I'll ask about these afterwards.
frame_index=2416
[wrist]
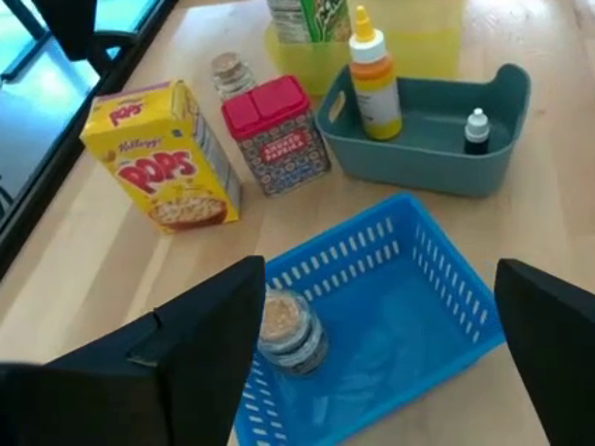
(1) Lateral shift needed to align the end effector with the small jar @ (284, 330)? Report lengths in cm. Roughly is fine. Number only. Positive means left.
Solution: +4
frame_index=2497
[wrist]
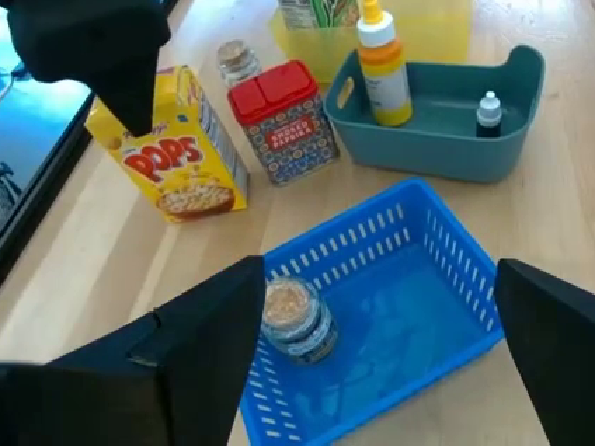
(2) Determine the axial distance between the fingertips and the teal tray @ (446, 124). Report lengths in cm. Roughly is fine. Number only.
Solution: 29
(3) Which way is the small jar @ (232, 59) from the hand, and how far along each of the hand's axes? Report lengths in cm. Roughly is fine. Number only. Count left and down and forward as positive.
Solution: +11, -3, +35
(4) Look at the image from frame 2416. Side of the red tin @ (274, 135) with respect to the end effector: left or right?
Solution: left
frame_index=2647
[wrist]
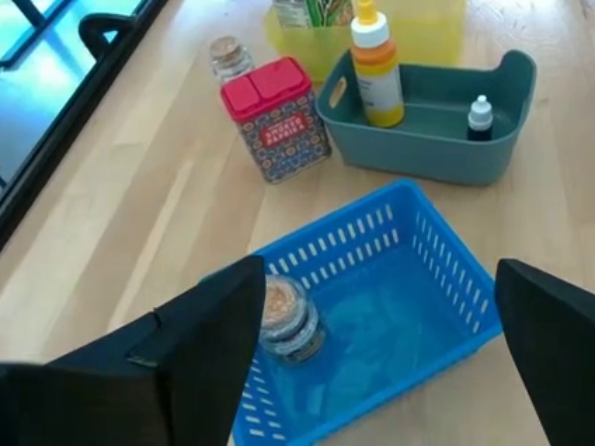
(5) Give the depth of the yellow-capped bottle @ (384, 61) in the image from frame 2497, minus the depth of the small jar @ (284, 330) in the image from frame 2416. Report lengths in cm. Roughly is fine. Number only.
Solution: 9
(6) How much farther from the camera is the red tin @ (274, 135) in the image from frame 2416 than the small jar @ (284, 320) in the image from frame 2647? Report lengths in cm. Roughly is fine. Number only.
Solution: 10
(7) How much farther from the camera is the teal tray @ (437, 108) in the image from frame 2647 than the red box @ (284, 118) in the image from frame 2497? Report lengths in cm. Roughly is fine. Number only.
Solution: 6
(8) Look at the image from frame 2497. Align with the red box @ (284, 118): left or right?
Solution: left
